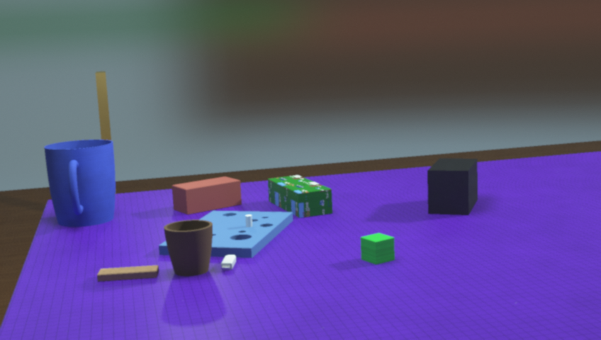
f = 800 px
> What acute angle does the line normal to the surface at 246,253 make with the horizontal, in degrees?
~0°
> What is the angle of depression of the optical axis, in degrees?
~10°
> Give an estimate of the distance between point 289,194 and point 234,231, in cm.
~14.4 centimetres
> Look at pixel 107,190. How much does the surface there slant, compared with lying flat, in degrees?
~85°
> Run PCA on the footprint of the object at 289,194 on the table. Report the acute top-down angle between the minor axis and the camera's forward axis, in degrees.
~68°
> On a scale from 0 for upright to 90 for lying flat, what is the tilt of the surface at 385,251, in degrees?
~0°
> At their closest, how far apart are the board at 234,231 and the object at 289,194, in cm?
~1.3 centimetres
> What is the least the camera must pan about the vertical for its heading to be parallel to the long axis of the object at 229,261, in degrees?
~5°
